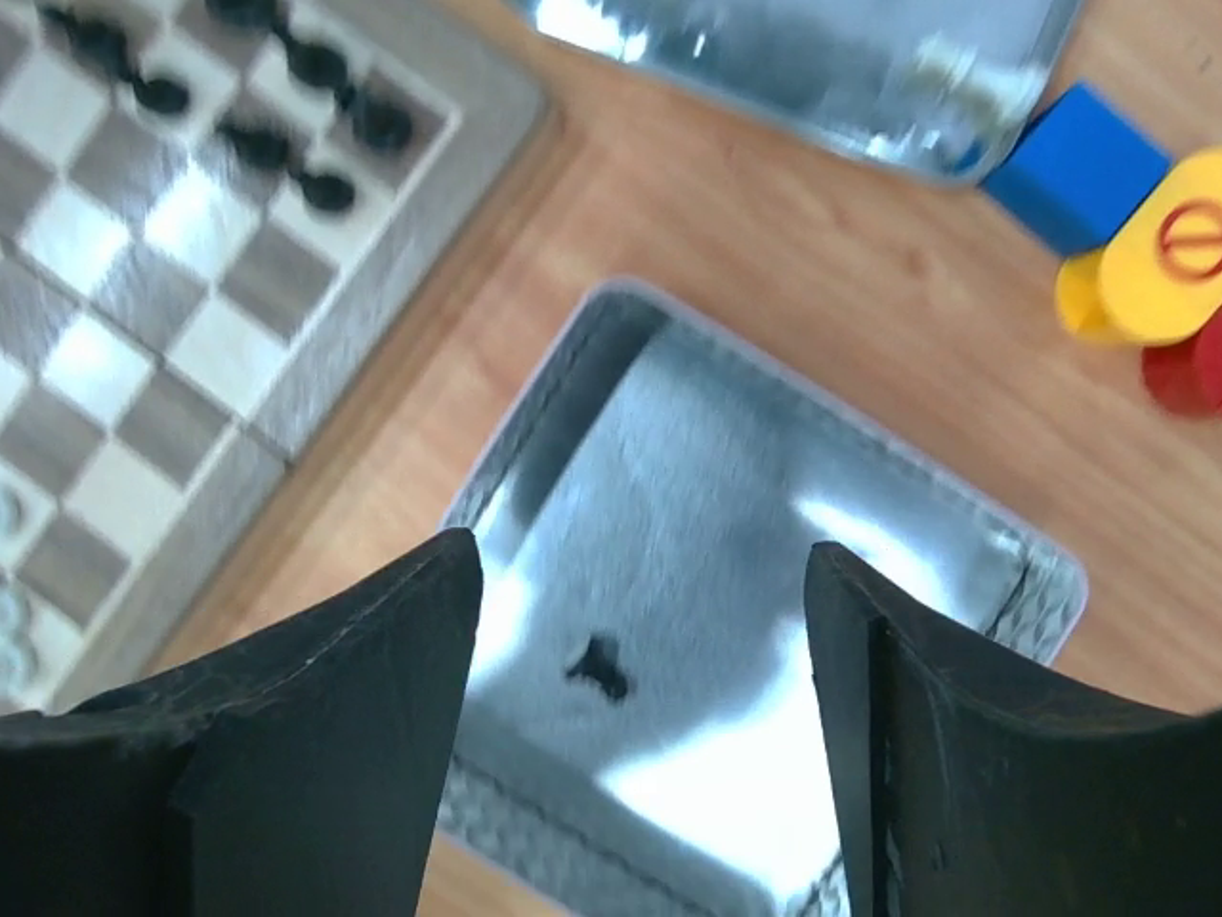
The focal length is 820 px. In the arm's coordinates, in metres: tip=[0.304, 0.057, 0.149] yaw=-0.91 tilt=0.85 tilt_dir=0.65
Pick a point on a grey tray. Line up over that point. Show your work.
Grey tray: pixel (676, 463)
Spot straight below the gripper: (653, 495)
Gap right in the picture ≈ 0.008 m
Gap up in the picture ≈ 0.012 m
Picture right, in the arm's axes = (cos(yaw), sin(yaw)) = (cos(-0.91), sin(-0.91)) = (0.614, -0.790)
Picture up, in the arm's axes = (-sin(yaw), cos(yaw)) = (0.790, 0.614)
Move = gap right × picture right + gap up × picture up = 0.008 × (0.614, -0.790) + 0.012 × (0.790, 0.614) = (0.014, 0.001) m
Goal = tip + move = (0.304, 0.057) + (0.014, 0.001) = (0.318, 0.058) m
Length of the move = √(0.014² + 0.001²) = 0.014 m
Already lined up (within 0.02 m)? 0.014 < 0.02, so yes
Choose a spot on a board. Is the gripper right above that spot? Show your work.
Board: pixel (130, 314)
Spot straight below the gripper: (653, 495)
Gap right in the picture ≈ -0.167 m
Gap up in the picture ≈ 0.062 m
Picture right, in the arm's axes = (cos(yaw), sin(yaw)) = (cos(-0.91), sin(-0.91)) = (0.614, -0.790)
Picture up, in the arm's axes = (-sin(yaw), cos(yaw)) = (0.790, 0.614)
Move = gap right × picture right + gap up × picture up = -0.167 × (0.614, -0.790) + 0.062 × (0.790, 0.614) = (-0.054, 0.170) m
Goal = tip + move = (0.304, 0.057) + (-0.054, 0.170) = (0.250, 0.227) m
Length of the move = √((-0.054)² + 0.170²) = 0.178 m
Lined up (within 0.02 m)? 0.178 ≥ 0.02, so no
